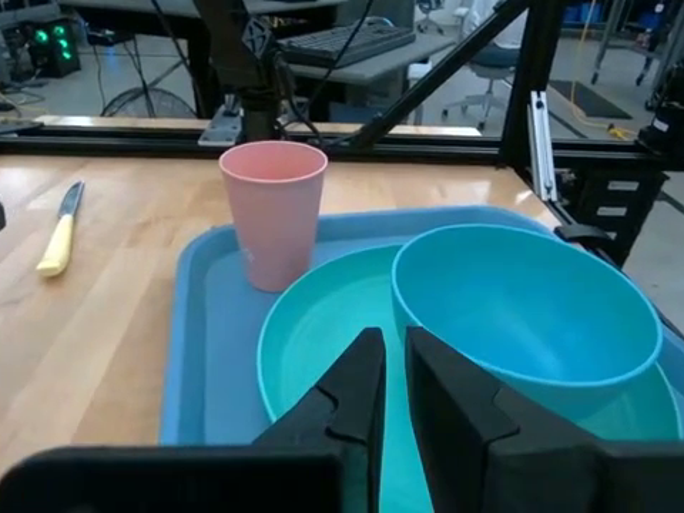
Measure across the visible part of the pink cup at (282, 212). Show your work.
Physical size ≈ 6.7 cm
Endpoints: (235, 224), (320, 203)
Apparent size = sqrt((320 - 235)^2 + (224 - 203)^2) = 88 px
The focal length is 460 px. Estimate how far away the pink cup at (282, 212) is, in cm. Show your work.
Depth = focal length * physical size / apparent size = 460 * 6.7 / 88 = 35.0 cm
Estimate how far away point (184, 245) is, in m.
0.449
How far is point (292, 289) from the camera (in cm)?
33.0
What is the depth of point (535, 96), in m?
0.602
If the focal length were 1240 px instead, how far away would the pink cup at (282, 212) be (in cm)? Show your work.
Depth = focal length * physical size / apparent size = 1240 * 6.7 / 88 = 94.4 cm
